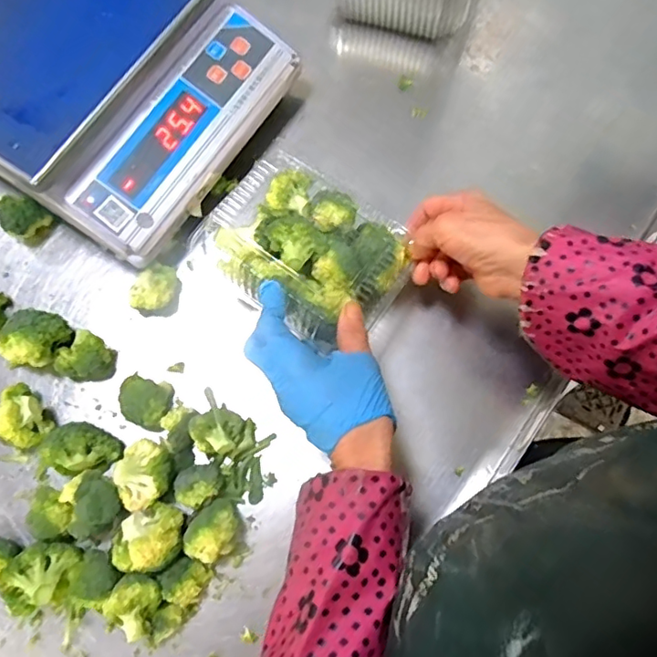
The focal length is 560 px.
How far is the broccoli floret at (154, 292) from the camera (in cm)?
55.2
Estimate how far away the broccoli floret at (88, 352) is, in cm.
52.8
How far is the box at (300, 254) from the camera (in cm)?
49.2
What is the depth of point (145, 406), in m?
0.493
